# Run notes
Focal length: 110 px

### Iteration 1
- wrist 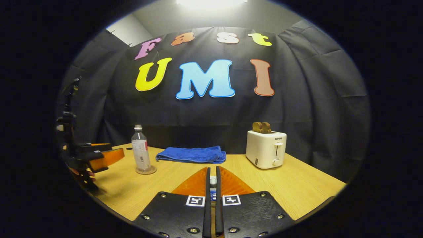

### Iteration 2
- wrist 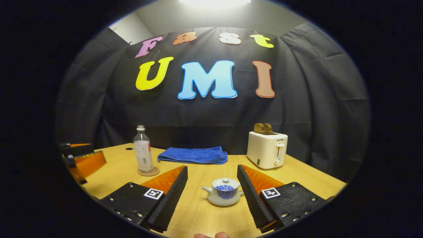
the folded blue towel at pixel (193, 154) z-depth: 470 millimeters
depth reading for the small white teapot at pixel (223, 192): 160 millimeters
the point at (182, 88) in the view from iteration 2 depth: 560 millimeters
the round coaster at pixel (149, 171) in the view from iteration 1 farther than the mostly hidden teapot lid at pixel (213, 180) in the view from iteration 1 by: 187 millimeters
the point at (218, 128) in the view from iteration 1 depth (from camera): 554 millimeters
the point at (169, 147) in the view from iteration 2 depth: 585 millimeters
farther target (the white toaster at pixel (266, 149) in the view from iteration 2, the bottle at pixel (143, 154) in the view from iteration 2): the white toaster
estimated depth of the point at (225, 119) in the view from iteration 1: 550 millimeters
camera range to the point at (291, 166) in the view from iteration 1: 308 millimeters
